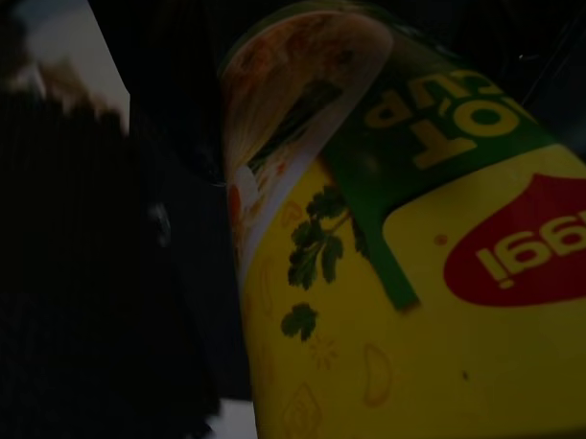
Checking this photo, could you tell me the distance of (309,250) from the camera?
6.0 cm

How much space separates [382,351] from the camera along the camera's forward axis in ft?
0.183

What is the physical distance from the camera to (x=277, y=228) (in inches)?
2.50

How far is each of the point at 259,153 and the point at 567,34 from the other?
0.055 meters

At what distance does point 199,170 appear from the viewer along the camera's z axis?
0.090 m

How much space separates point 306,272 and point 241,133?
0.034 meters

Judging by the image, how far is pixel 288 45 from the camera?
0.082 m

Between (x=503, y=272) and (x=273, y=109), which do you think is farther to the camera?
(x=273, y=109)

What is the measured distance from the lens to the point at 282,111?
0.234 ft

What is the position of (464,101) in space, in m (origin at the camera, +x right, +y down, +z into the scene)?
(0.027, -0.019, 0.061)

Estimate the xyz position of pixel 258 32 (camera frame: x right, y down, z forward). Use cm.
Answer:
(-0.8, -4.5, 9.1)

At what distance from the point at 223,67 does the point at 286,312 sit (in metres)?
0.064

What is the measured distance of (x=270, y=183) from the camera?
2.61 inches

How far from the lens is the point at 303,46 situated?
3.10 inches

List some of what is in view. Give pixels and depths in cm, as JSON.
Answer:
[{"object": "yellow instant noodle cup", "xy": [417, 303], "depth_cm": 5.5}]
